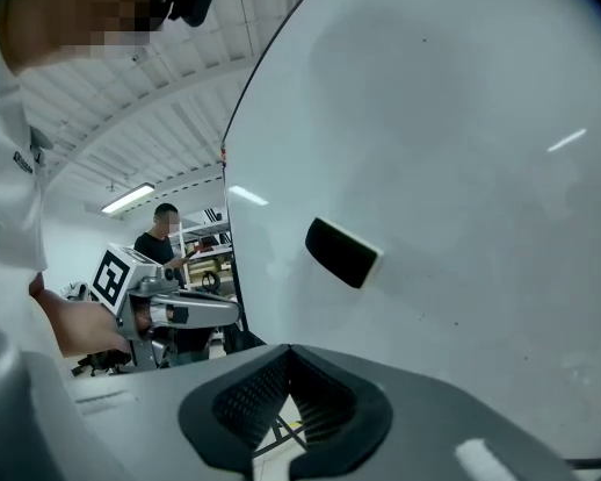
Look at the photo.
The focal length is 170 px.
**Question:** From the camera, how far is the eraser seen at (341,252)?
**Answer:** 246 mm

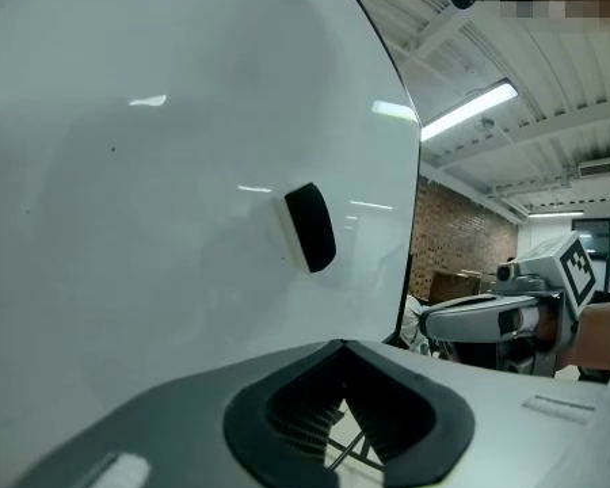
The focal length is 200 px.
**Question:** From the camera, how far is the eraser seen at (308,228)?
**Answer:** 276 mm

